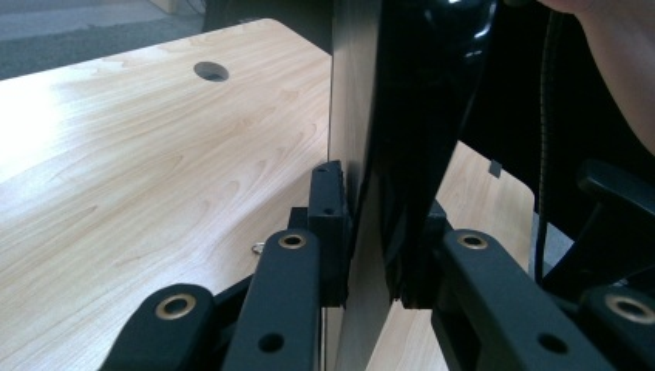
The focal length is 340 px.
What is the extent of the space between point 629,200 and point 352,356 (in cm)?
46.7

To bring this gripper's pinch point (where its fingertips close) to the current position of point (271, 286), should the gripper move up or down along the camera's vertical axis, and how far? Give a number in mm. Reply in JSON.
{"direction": "down", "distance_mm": 17}

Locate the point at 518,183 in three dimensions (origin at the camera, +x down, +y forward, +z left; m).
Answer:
(-0.004, 0.580, -0.332)

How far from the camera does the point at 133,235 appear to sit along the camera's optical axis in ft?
0.947

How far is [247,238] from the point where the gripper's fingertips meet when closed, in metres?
0.236

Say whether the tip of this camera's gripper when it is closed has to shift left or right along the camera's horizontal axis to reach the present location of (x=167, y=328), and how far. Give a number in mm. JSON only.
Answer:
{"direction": "left", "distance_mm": 37}

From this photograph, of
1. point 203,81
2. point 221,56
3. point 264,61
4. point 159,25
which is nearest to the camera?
point 203,81

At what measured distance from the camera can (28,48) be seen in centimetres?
126.9

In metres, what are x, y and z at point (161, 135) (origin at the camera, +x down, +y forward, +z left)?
(-0.056, 0.371, 0.184)

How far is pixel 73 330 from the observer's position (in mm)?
231

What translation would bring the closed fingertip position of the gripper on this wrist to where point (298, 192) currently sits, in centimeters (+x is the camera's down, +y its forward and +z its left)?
(0.6, 27.7, 4.3)

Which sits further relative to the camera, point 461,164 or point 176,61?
point 461,164

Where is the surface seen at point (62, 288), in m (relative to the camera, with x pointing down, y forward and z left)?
(0.076, 0.244, 0.195)

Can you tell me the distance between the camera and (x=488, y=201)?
513mm

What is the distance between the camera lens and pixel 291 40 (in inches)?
24.70

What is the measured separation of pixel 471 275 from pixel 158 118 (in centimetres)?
40.3

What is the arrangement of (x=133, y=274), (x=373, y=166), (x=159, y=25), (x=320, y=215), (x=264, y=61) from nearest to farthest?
(x=373, y=166)
(x=320, y=215)
(x=133, y=274)
(x=264, y=61)
(x=159, y=25)

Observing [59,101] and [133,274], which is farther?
[59,101]

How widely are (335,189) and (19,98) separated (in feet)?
1.337

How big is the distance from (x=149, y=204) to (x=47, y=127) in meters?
0.133

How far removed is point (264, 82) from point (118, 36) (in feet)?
4.618

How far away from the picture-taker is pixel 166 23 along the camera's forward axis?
5.557 feet

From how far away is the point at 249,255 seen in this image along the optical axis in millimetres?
315

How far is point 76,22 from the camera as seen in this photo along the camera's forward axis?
1.456m

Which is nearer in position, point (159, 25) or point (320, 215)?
point (320, 215)

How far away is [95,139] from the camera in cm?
33.7

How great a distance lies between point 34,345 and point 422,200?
0.280m
